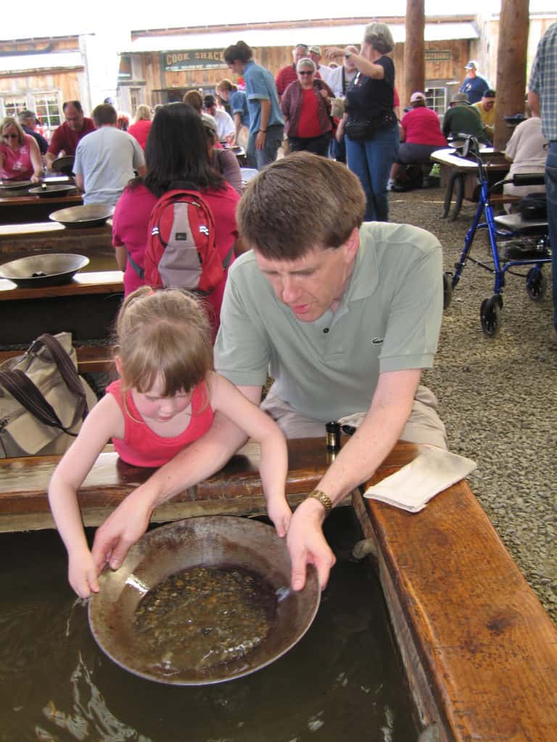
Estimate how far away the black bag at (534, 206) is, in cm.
439.1
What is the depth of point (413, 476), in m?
1.458
